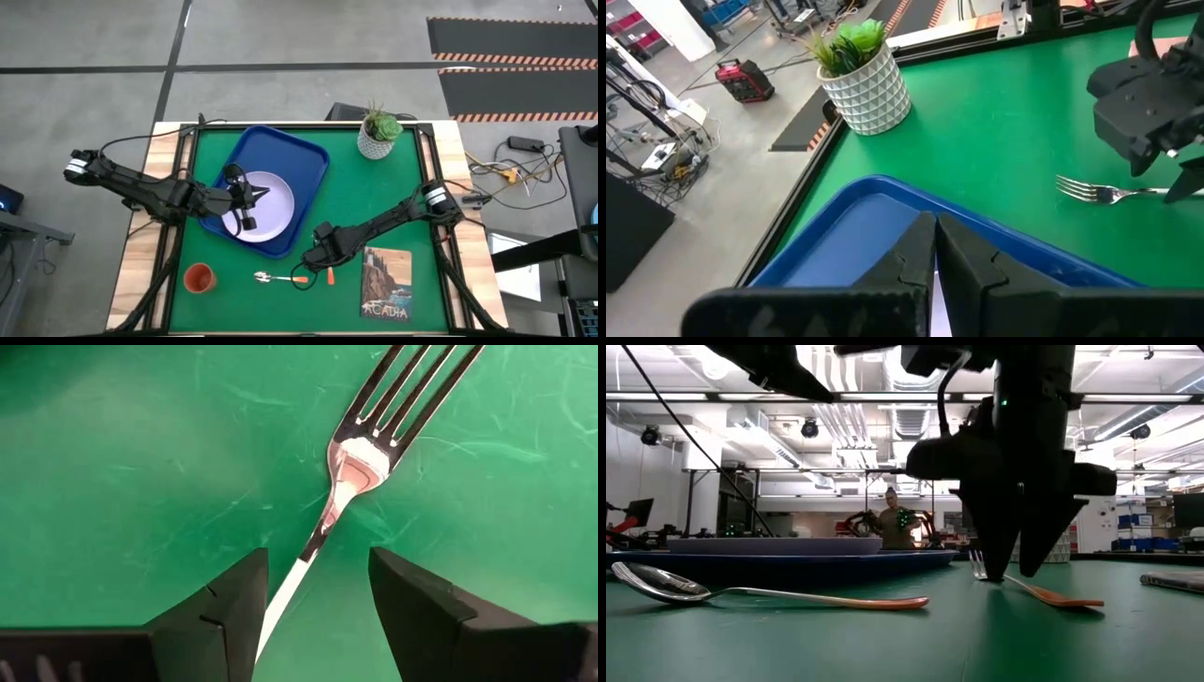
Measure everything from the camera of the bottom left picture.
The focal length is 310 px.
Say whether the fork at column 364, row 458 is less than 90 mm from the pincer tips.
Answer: yes
